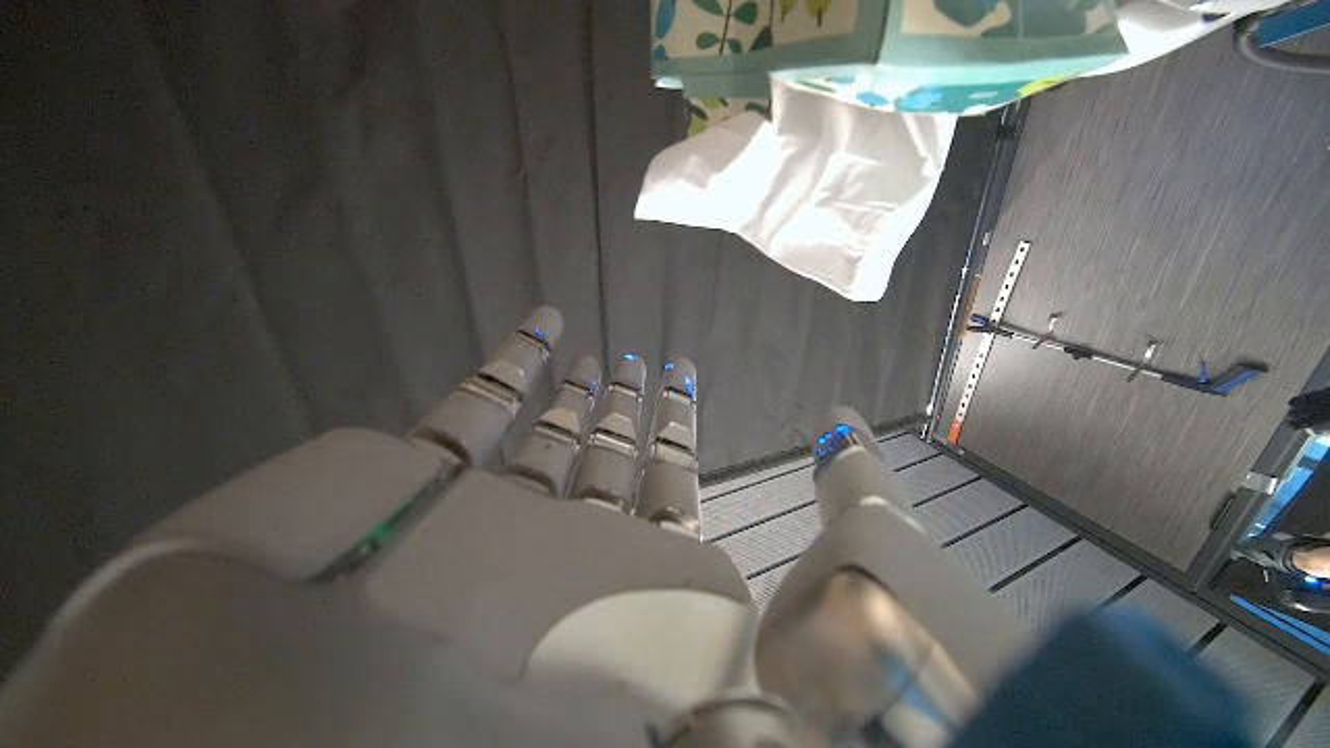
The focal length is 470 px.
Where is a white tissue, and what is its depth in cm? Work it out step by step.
Location: (815, 183)
Edge pixels: (702, 132), (922, 215)
Size in pixels = sqrt((922 - 702)^2 + (215 - 132)^2) = 235 px
Physical size: about 7.7 cm
Distance = focal length * physical size / size in pixels = 470 * 7.7 / 235 = 15.4 cm
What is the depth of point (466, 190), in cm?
52.7
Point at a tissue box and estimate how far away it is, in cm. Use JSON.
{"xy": [907, 55], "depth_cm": 10.1}
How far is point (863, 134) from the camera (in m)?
0.138
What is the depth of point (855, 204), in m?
0.146
